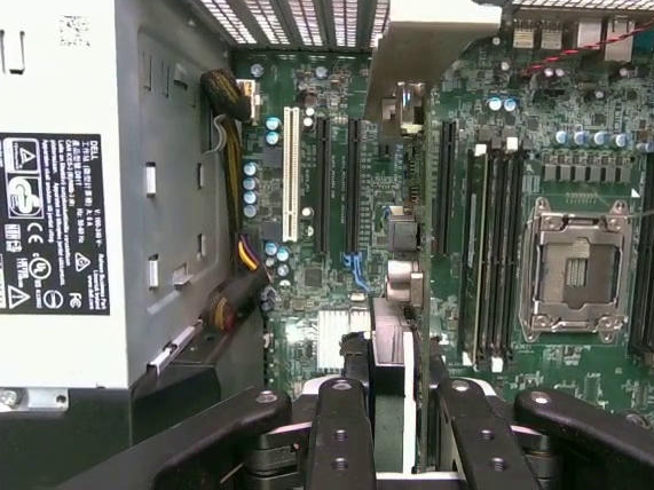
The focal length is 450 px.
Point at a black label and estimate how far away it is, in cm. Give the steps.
Position in the image: (52, 191)
Edge pixels: (54, 134), (54, 313)
Span in pixels = 313 − 134 = 179 px
Real span ≈ 6.4 cm
Distance from the camera = focal length × real span ÷ span in pixels = 450 × 6.4 ÷ 179 = 16.1 cm
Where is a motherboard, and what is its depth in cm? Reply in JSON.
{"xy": [564, 266], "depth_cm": 31.1}
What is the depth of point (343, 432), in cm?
8.6
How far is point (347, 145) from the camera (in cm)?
30.0
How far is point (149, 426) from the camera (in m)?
0.171
